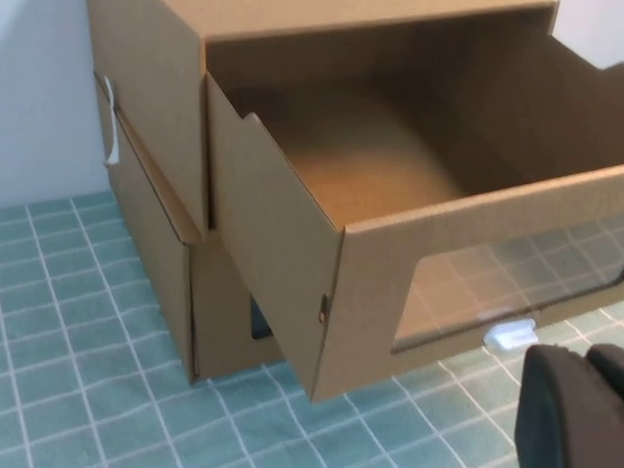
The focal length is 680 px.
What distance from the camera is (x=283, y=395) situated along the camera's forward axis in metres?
0.543

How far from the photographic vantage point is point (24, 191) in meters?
0.754

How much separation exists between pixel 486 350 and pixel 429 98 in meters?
0.243

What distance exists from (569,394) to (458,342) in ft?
1.152

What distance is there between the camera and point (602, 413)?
0.090 meters

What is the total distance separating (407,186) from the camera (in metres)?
0.551

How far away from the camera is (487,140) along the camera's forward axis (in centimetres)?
60.1

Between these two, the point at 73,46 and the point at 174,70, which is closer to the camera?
the point at 174,70

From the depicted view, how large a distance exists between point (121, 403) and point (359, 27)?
330mm

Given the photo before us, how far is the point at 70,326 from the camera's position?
23.67 inches

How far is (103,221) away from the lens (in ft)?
2.429

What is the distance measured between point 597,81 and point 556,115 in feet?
0.148

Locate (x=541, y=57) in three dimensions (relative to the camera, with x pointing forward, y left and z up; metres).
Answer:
(0.530, -0.177, 0.136)

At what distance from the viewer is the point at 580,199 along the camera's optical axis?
37.5 centimetres

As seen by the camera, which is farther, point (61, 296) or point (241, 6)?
point (61, 296)

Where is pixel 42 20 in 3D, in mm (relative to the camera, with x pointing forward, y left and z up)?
(664, 256, 202)
